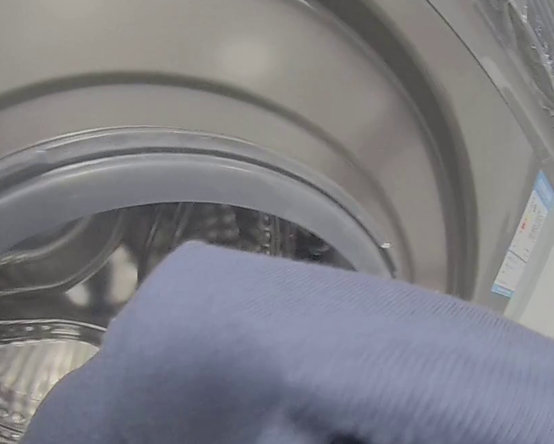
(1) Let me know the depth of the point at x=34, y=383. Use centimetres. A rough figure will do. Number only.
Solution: 34
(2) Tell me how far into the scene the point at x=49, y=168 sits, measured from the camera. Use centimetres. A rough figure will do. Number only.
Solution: 9
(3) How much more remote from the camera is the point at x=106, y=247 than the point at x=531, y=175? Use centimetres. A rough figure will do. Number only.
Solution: 13
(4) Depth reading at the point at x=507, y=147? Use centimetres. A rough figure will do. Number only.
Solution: 21
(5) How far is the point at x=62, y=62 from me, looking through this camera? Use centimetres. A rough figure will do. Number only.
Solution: 10
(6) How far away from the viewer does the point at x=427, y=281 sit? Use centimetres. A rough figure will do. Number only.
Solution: 21
